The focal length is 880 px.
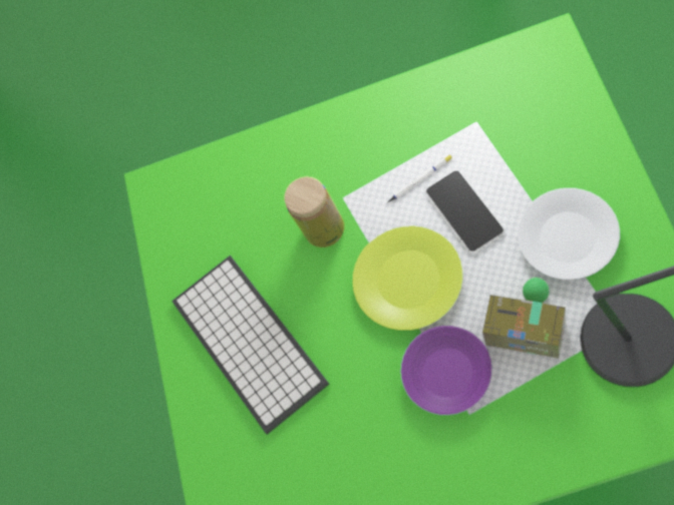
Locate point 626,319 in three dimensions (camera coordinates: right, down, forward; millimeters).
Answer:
(447, 103, 1350)

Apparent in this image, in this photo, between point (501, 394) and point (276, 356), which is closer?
point (501, 394)

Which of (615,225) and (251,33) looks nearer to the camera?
(615,225)

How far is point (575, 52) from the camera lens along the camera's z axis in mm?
1568

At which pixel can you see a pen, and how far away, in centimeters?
(420, 177), 153.4 centimeters

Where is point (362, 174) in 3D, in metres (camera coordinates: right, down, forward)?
(0.046, -0.139, 1.574)

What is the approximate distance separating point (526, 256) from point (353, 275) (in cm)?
28.7

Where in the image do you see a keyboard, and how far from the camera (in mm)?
(250, 345), 1485 mm

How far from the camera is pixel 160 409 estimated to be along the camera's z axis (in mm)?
2466

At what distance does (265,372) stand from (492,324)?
1.262 ft

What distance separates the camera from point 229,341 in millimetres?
1494

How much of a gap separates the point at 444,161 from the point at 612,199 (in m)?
0.291

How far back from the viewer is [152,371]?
2.515 m

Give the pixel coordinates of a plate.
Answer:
(446, 370)

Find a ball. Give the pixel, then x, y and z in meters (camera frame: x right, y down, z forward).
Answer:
[536, 290], at (0.312, 0.059, 1.376)

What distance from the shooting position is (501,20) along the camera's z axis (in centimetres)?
268.9

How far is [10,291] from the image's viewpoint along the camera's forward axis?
2.728m

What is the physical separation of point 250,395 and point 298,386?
8.1cm

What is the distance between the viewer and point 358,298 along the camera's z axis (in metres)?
1.467

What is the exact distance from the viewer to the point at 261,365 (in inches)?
57.63

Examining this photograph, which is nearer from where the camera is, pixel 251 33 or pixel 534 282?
pixel 534 282
